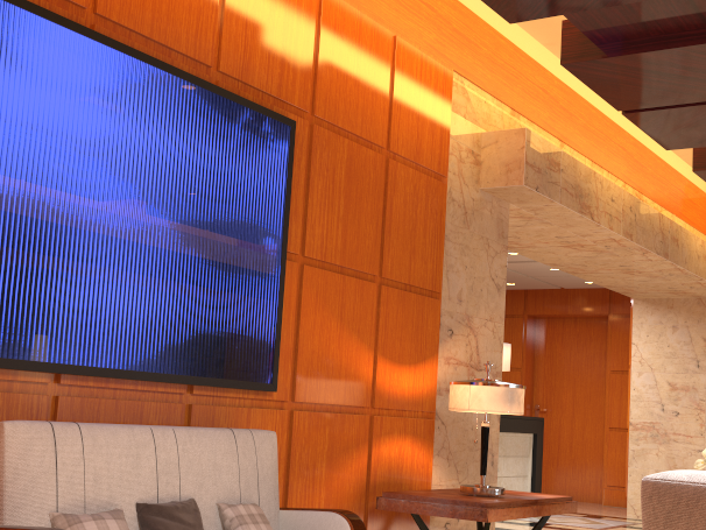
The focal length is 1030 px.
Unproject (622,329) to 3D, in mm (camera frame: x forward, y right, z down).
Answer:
(14465, 3804, 904)

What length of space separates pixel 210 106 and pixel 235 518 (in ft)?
6.40

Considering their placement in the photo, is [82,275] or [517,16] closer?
[82,275]

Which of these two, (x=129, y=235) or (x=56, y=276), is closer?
(x=56, y=276)

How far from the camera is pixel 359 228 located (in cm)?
615

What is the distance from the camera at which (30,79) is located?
4144 mm

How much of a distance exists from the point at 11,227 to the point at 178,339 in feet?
3.39

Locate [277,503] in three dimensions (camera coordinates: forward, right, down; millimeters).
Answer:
(4953, -361, 1150)

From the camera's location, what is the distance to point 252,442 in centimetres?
486

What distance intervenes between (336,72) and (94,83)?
74.8 inches

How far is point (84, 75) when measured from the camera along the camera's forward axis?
4.37 metres

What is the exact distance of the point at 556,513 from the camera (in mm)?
6277

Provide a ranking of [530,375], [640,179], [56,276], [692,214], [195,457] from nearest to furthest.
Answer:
[56,276] → [195,457] → [640,179] → [692,214] → [530,375]

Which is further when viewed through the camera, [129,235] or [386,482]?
[386,482]

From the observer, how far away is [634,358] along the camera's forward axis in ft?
42.5

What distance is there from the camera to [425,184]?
22.4 ft

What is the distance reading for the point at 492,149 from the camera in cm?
755

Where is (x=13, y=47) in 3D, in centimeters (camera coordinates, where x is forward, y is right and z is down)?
(408, -133, -85)

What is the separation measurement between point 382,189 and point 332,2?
1.15 m

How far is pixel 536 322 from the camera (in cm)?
1561

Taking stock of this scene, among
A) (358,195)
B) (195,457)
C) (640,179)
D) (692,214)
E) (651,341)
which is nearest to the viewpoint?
(195,457)

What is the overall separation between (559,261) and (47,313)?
724 centimetres

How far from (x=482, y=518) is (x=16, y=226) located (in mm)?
2927
